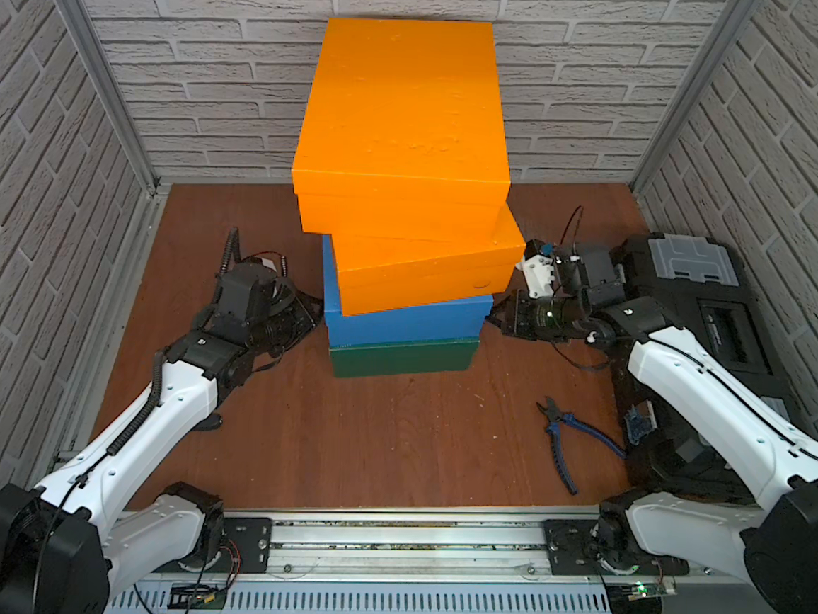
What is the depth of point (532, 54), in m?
1.021
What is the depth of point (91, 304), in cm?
103.0
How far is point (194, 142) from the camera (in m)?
1.187
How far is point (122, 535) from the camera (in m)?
0.525
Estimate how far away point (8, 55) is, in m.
0.773
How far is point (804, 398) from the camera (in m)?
0.796
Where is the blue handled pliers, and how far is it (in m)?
(555, 416), 0.872 m
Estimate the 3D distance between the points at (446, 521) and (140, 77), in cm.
99.8
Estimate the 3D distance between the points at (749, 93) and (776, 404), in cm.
53.6
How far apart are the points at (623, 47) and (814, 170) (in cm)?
39.7
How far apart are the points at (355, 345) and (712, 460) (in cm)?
51.5
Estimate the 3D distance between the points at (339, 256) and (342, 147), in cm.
13.9
